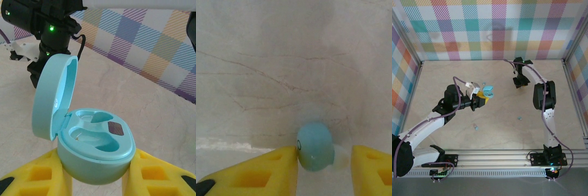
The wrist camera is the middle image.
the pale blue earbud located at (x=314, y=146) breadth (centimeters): 1.5
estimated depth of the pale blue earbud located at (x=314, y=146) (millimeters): 87
